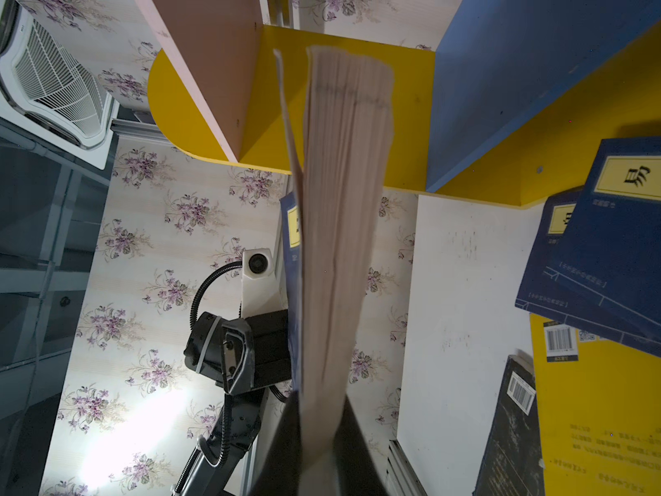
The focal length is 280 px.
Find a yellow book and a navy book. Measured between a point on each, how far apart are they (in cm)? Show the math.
Yellow book: pixel (621, 404), depth ≈ 21.8 cm
Navy book: pixel (629, 252), depth ≈ 22.1 cm
Gap in the image plane ≈ 11.3 cm
Depth gap = 22.1 - 21.8 = 0.3 cm
Straight-line distance = √(gap in the image plane² + depth gap²) = √(11.3² + 0.3²) = 11.3 cm
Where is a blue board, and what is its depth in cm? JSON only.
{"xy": [517, 50], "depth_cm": 22.0}
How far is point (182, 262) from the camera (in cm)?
84.1
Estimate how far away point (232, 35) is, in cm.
29.5
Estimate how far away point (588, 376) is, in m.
0.25
